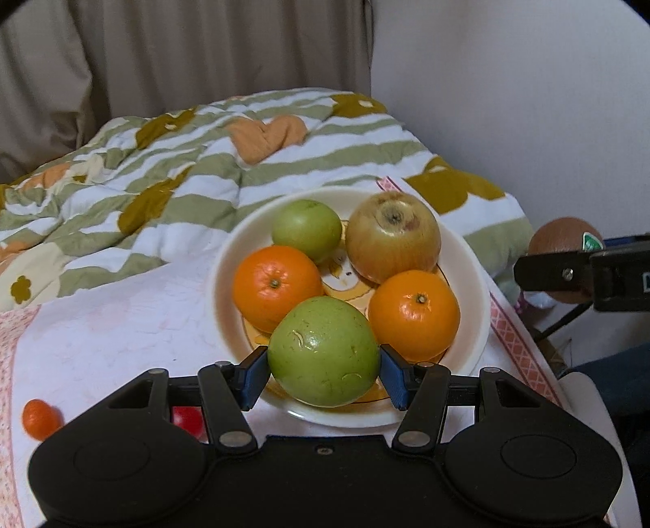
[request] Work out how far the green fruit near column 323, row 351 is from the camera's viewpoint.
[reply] 122 millimeters
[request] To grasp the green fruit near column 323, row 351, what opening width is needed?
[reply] 49 millimeters
